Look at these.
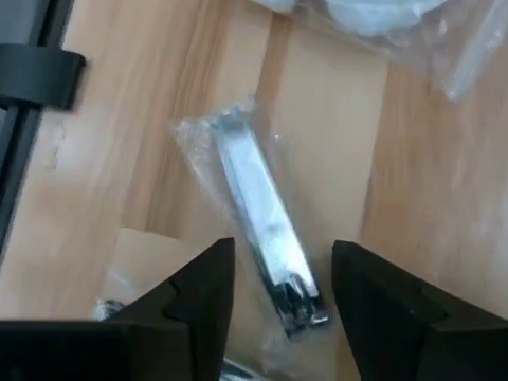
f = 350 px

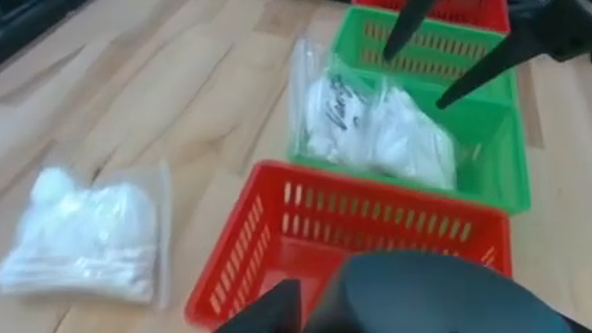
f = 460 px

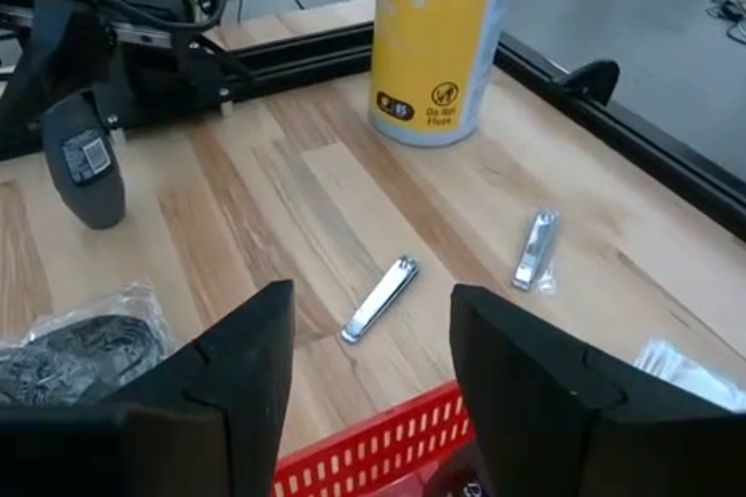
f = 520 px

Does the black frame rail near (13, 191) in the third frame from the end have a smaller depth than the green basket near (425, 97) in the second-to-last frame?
yes
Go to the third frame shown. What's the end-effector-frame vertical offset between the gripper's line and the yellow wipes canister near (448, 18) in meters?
up 0.054 m
